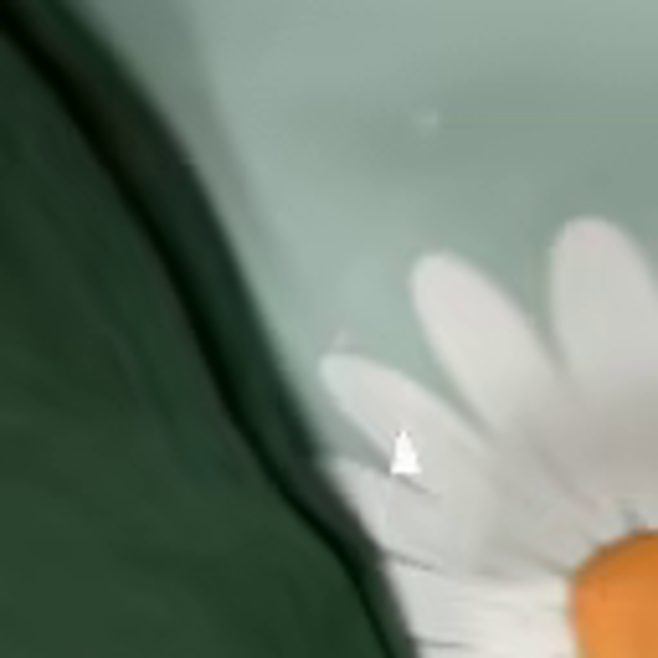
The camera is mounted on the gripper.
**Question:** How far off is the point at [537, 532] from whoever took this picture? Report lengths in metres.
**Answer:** 0.172 m

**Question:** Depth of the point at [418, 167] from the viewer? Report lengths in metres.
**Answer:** 0.145 m

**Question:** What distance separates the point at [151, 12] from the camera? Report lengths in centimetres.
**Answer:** 14.9 cm

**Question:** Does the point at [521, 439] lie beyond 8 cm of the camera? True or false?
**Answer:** true

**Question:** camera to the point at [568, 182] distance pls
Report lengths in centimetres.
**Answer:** 13.8 cm

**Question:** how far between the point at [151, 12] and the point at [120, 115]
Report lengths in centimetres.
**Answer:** 1.7 cm

